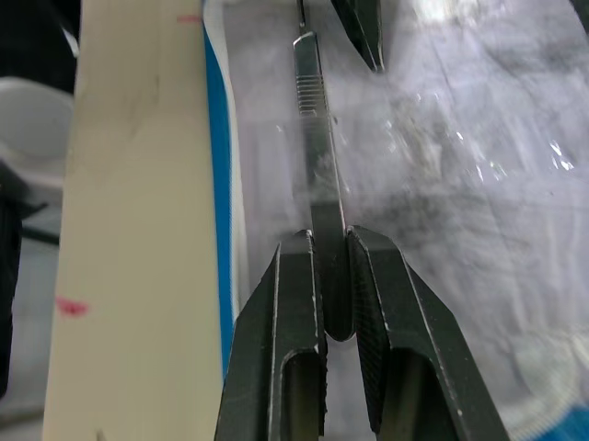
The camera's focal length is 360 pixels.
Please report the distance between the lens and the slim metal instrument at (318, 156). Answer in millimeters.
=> I'd estimate 109 millimeters.
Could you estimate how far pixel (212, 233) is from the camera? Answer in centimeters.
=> Around 10.7 centimeters.
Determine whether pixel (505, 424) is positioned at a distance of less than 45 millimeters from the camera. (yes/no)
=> no
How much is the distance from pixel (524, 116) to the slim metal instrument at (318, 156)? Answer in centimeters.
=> That's roughly 6.7 centimeters.
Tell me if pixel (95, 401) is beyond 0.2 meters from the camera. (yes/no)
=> no
